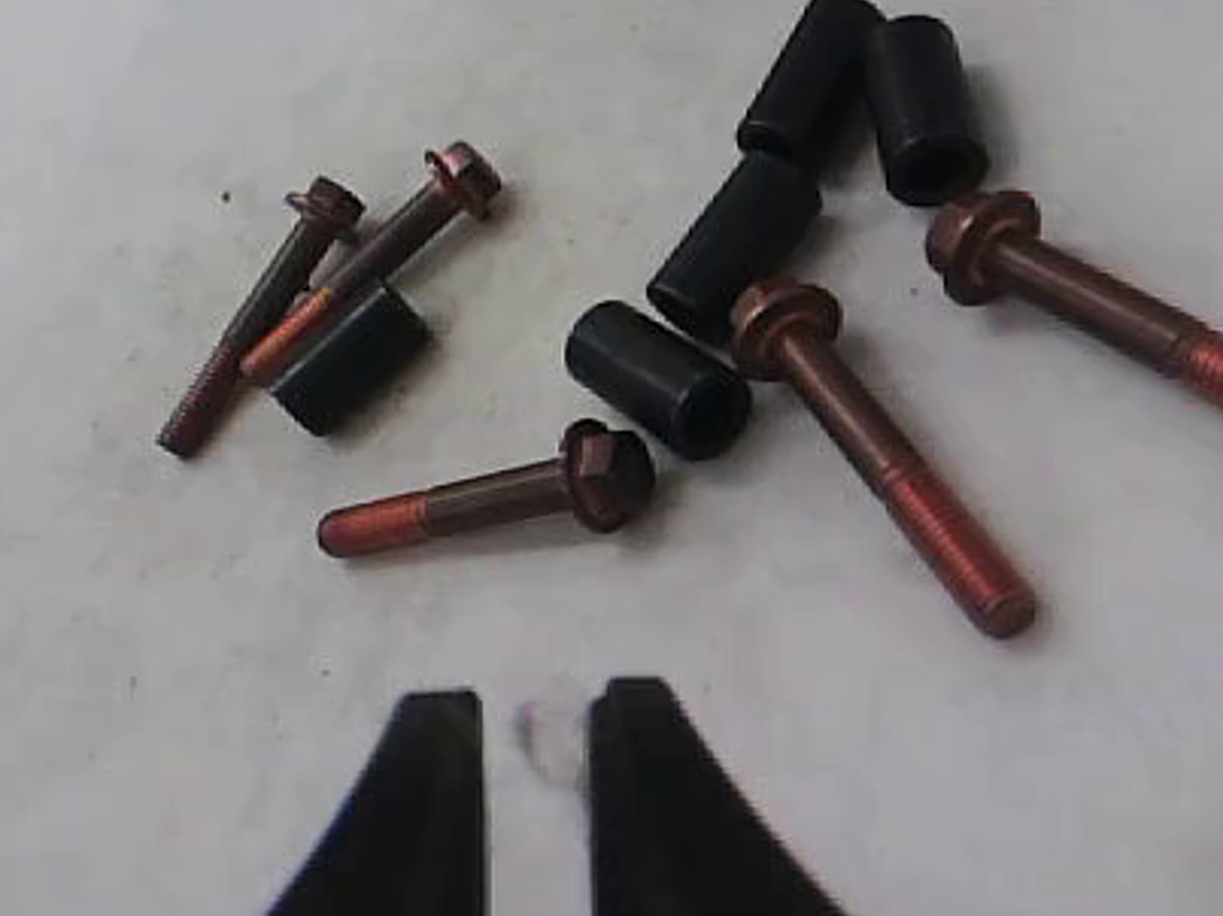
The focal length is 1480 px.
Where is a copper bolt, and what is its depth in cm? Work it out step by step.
Position in the image: (329, 210)
Edge pixels: (190, 456), (335, 186)
Size in the image = sqrt((335 - 190)**2 + (456 - 186)**2) = 306 px
Actual size ~ 6.8 cm
Depth = focal length * actual size / size in the image = 1480 * 6.8 / 306 = 32.9 cm
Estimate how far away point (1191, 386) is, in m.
0.211
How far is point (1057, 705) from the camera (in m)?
0.201
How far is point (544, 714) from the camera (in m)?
0.242
